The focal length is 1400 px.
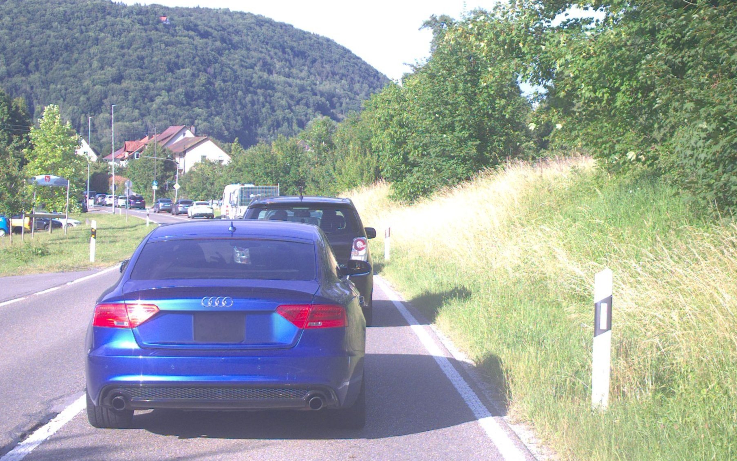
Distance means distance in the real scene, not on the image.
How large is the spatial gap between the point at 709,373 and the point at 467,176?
4704 centimetres

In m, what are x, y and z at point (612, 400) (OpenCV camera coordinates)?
(1.72, 1.19, 9.90)

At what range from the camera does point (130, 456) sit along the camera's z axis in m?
8.43

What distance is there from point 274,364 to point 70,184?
240ft

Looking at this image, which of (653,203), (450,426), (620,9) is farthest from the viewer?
(620,9)

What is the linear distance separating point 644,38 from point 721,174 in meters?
3.60

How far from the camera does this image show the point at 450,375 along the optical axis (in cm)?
1251

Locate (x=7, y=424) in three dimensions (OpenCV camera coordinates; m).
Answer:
(-2.46, 1.31, 9.51)

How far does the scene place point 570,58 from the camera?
23250mm

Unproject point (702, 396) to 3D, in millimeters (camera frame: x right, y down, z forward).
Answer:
(2241, 1105, 9374)

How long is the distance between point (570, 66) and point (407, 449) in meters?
15.3

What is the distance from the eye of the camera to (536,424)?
383 inches

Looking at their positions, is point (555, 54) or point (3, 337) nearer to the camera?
point (3, 337)

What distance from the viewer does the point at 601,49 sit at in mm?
26313

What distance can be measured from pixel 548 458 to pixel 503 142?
162 feet

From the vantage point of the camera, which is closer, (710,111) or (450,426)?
(450,426)

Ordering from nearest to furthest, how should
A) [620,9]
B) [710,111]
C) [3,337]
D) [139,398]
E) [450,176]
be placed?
[139,398] < [3,337] < [710,111] < [620,9] < [450,176]

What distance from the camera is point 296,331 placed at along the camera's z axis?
8.36m

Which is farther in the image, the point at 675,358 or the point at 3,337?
the point at 3,337

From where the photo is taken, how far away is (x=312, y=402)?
832 centimetres

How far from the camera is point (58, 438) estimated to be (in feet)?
29.4

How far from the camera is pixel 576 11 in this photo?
27.9 m

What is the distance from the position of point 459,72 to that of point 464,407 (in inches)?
1871
